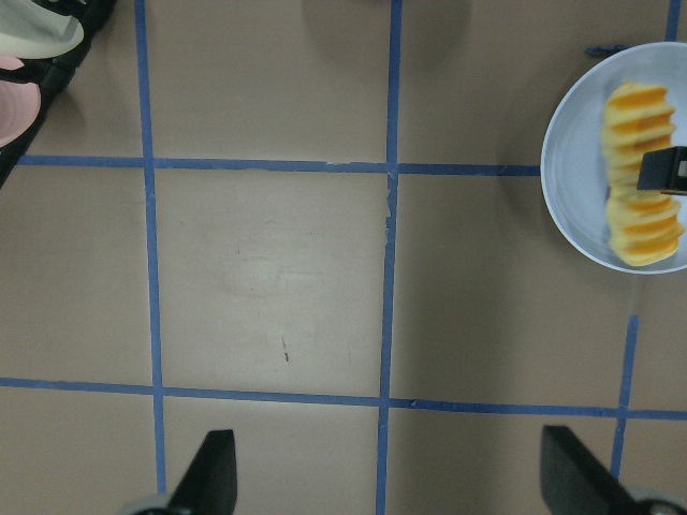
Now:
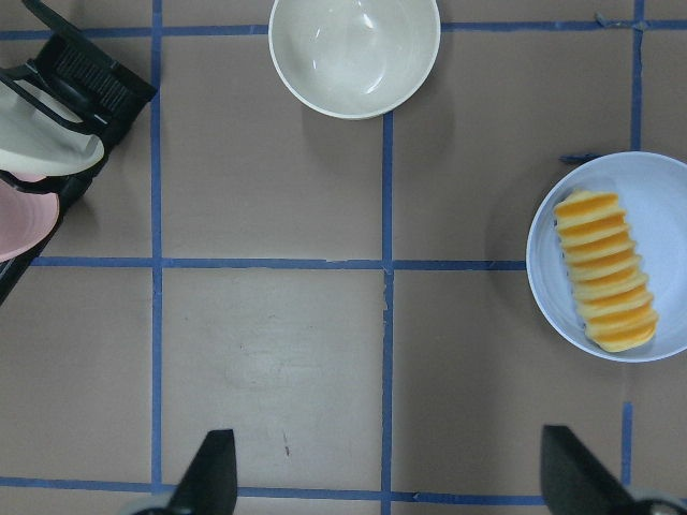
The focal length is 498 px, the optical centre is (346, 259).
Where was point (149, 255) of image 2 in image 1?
[140, 155]
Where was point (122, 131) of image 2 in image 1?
[103, 14]
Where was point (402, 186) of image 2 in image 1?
[410, 81]
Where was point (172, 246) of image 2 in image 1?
[163, 144]
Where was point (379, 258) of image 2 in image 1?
[383, 160]
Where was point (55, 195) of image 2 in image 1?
[35, 86]
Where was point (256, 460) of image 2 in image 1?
[255, 365]
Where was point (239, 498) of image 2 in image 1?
[239, 403]
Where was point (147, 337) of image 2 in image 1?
[141, 241]
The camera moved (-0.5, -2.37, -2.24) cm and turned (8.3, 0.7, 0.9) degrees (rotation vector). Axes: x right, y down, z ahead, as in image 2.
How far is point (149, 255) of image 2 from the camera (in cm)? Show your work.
In image 1: (140, 155)
Lens distortion: small
Corrected for the turn = (140, 155) rotated by (-8.3, -0.7, -0.9) degrees = (136, 231)
Shift in y = 231 - 255 = -24 px
Pixels from centre = 231 - 259 = -28 px
Depth = (focal length * move down - pixels from centre * move ahead) / shift = (498 * (-2.37) - (-28) * (-2.24)) / (-24) = (-1180.26 - 62.72) / (-24) = -1242.98 / (-24) = 51.8 cm
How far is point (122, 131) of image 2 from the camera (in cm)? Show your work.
In image 1: (103, 14)
Lens distortion: small
Corrected for the turn = (103, 14) rotated by (-8.3, -0.7, -0.9) degrees = (106, 101)
Shift in y = 101 - 131 = -30 px
Pixels from centre = 101 - 259 = -158 px
Depth = (focal length * move down - pixels from centre * move ahead) / shift = (498 * (-2.37) - (-158) * (-2.24)) / (-30) = (-1180.26 - 353.92) / (-30) = -1534.18 / (-30) = 51.1 cm
